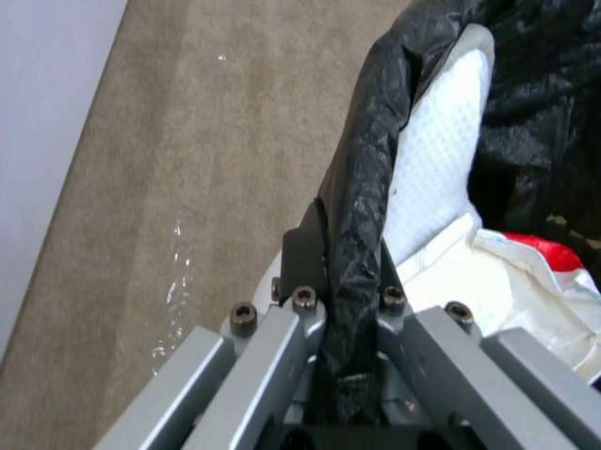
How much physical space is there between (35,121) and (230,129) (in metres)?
0.324

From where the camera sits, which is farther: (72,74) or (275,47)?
(275,47)

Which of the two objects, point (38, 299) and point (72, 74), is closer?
point (38, 299)

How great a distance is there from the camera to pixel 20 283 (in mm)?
461

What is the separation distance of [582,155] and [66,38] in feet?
2.247

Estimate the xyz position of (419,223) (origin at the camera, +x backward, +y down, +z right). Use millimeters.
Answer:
(-162, -1, 64)

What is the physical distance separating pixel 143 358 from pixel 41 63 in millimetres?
373

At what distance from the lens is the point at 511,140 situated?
17.1cm

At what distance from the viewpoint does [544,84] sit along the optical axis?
15.2cm

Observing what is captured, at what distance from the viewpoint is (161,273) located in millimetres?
528

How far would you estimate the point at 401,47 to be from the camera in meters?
0.110

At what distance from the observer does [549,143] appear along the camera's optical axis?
0.168 m

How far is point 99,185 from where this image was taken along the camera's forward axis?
1.837ft

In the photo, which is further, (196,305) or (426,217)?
(196,305)

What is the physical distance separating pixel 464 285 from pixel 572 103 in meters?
0.087

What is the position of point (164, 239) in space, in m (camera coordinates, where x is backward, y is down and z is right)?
(-0.550, 0.018, -0.242)

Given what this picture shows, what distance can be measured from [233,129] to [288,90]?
0.546ft

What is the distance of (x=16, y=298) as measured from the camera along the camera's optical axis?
45.6 centimetres

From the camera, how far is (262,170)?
0.650 m

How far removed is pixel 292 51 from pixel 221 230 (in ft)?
1.402

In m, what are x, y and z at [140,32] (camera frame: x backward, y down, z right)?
(-0.714, -0.342, -0.373)

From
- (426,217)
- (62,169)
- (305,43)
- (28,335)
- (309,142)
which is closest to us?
(426,217)

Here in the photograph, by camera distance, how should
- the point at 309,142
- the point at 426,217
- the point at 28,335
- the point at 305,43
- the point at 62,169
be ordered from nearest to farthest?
1. the point at 426,217
2. the point at 28,335
3. the point at 62,169
4. the point at 309,142
5. the point at 305,43
